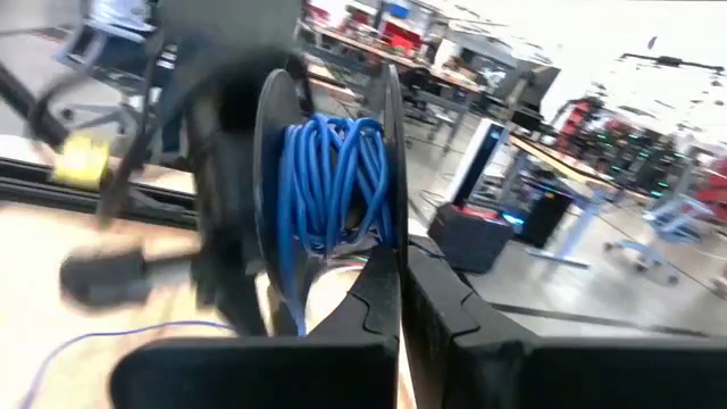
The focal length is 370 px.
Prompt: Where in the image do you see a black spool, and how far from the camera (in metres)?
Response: column 329, row 194, 0.1 m

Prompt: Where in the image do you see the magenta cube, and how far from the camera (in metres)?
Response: No magenta cube in view

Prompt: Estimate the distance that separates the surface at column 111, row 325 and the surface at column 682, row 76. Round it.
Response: 4.1 m

